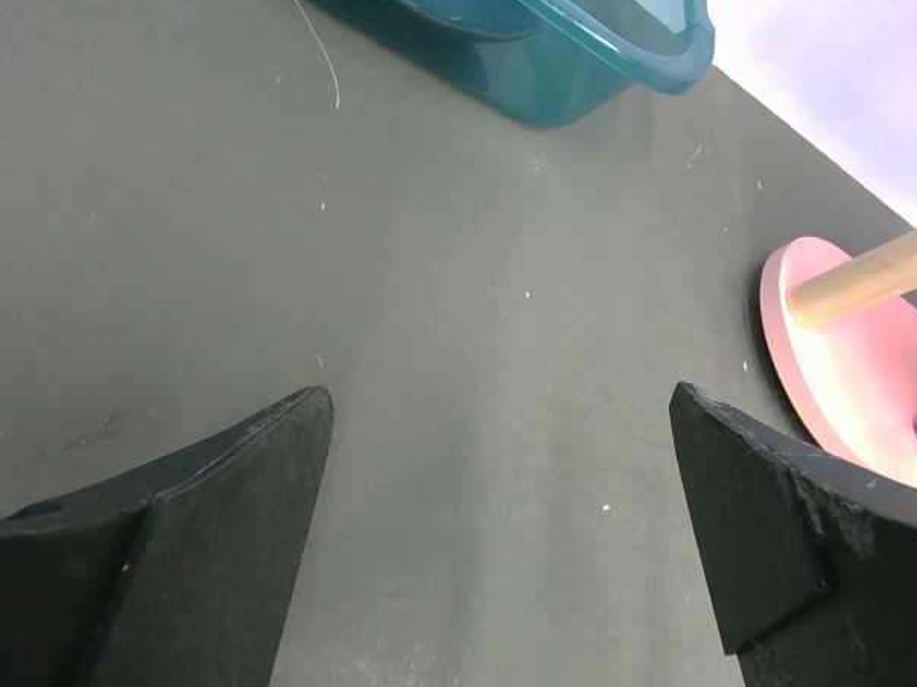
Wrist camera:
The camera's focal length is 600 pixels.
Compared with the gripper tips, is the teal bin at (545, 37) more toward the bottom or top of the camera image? top
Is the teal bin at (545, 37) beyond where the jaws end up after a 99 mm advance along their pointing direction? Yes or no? yes
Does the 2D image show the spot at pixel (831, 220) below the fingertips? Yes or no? no
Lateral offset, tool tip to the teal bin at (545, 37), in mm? 21 mm to the right
